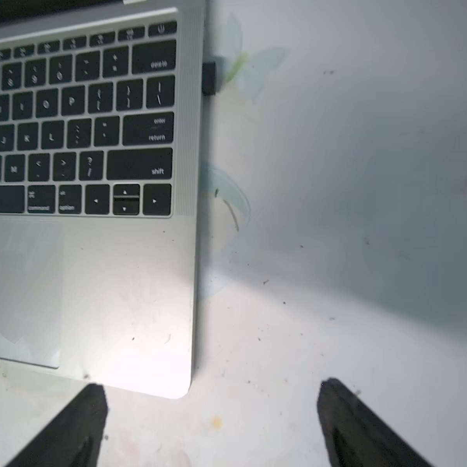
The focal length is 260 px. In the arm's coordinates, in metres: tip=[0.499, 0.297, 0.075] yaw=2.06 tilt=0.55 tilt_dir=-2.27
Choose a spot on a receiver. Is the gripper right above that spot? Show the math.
Receiver: at (208, 79)
Spot straight below the gripper: (228, 343)
Gap right in the image: about -0.012 m
Gap up in the image: about 0.140 m
Image right, in the arm's axes = (cos(yaw), sin(yaw)) = (cos(2.06), sin(2.06)) = (-0.470, 0.883)
Image up, in the arm's axes = (-sin(yaw), cos(yaw)) = (-0.883, -0.470)
Move = gap right * image right + gap up * image up = -0.012 * (-0.470, 0.883) + 0.140 * (-0.883, -0.470) = (-0.118, -0.076) m
Target = tip + move = (0.499, 0.297) + (-0.118, -0.076) = (0.381, 0.221) m
Distance to move = sqrt((-0.118)^2 + (-0.076)^2) = 0.140 m
Lined up (within 0.02 m)? 0.140 >= 0.02, so no
